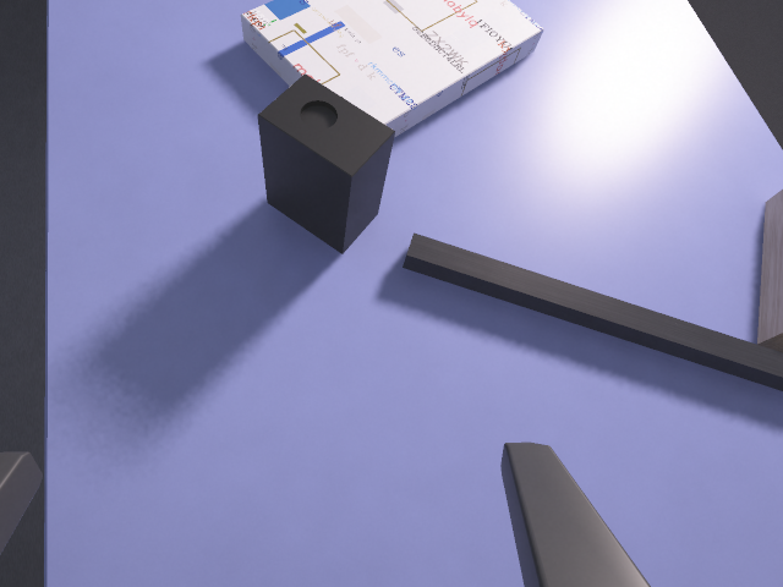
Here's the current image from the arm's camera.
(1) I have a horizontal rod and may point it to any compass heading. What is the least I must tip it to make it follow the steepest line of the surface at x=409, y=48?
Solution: ~0°
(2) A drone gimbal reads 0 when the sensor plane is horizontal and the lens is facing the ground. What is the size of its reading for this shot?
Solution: ~26°
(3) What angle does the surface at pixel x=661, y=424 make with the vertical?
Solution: ~90°
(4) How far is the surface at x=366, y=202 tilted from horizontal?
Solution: ~90°
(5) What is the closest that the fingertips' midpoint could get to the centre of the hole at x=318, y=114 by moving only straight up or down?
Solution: ~190 millimetres
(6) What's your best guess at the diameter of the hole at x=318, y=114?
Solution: ~19 millimetres
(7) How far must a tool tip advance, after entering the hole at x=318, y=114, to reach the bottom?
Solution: ~4 millimetres
